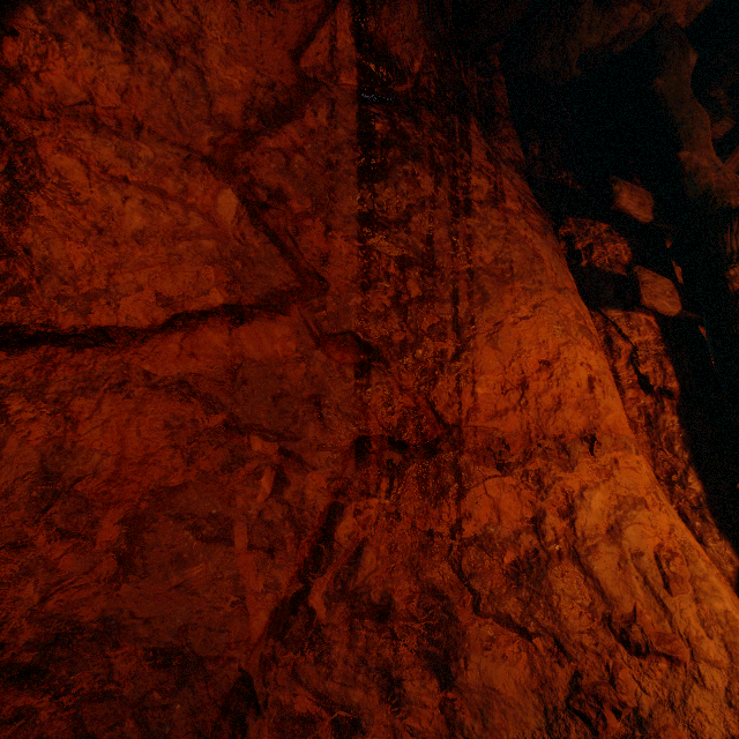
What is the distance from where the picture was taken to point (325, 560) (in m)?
1.57

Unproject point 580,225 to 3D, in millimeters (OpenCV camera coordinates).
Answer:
(1533, -1046, 2688)

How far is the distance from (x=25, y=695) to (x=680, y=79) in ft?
15.7

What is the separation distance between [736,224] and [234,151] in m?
2.75

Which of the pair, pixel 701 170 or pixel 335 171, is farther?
pixel 701 170

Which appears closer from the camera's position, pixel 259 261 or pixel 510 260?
pixel 259 261

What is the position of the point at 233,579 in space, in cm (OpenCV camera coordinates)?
(-54, 83, 146)

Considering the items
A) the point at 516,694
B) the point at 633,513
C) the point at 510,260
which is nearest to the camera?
the point at 516,694

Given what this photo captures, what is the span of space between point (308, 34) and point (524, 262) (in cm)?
168

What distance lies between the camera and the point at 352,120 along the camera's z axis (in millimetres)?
1928

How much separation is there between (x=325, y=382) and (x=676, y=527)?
178 centimetres

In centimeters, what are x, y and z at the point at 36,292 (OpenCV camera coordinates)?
(-123, -28, 137)

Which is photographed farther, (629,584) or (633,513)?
(633,513)

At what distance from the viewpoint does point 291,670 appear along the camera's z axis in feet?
4.64

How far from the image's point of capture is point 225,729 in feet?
4.34

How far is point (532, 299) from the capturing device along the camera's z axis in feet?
6.96

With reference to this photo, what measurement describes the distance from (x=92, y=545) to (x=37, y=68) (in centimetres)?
185

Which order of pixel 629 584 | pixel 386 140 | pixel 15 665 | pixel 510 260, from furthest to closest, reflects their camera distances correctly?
pixel 510 260, pixel 386 140, pixel 629 584, pixel 15 665

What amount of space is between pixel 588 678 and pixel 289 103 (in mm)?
2874

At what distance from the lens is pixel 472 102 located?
2715 millimetres

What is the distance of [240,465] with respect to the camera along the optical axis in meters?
1.55

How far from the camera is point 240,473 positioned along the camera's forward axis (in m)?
1.55

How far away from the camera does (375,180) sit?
1928 millimetres
